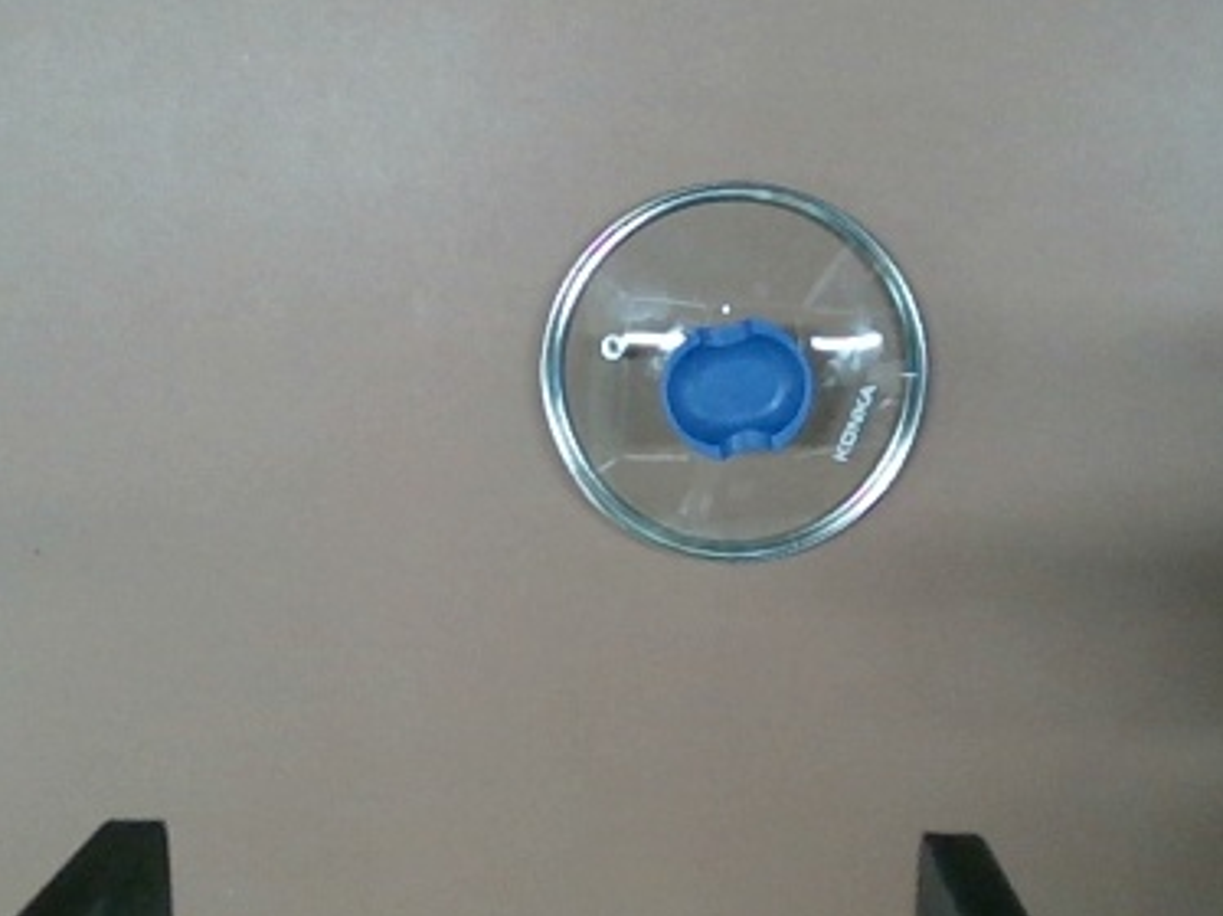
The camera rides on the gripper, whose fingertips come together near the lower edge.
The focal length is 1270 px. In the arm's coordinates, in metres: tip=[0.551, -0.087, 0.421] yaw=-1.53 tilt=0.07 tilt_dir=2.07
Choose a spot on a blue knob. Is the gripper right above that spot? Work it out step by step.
Blue knob: at (730, 371)
Where the gripper would land: (664, 450)
Offset right in the picture ≈ 0.031 m
Offset up in the picture ≈ 0.041 m
Picture right, in the arm's axes = (cos(yaw), sin(yaw)) = (cos(-1.53), sin(-1.53)) = (0.041, -0.999)
Picture up, in the arm's axes = (-sin(yaw), cos(yaw)) = (0.999, 0.041)
Move = offset right × picture right + offset up × picture up = 0.031 × (0.041, -0.999) + 0.041 × (0.999, 0.041) = (0.042, -0.029) m
Goal = tip + move = (0.551, -0.087) + (0.042, -0.029) = (0.593, -0.116) m
Length of the move = √(0.042² + (-0.029)²) = 0.051 m
Lined up (within 0.02 m)? 0.051 ≥ 0.02, so no
